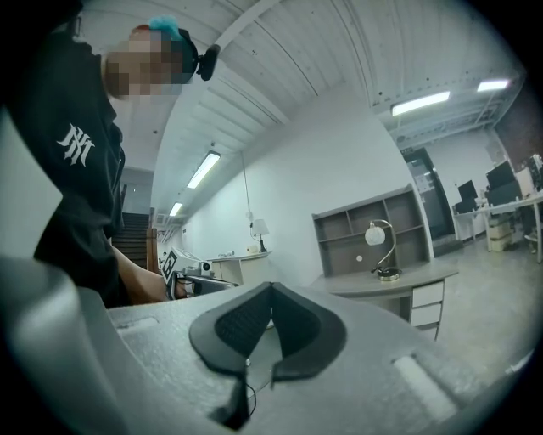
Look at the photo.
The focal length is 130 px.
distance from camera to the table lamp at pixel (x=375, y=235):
0.69 metres
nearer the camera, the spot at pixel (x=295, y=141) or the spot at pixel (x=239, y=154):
the spot at pixel (x=295, y=141)
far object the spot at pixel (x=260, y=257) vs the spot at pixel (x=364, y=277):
the spot at pixel (x=260, y=257)
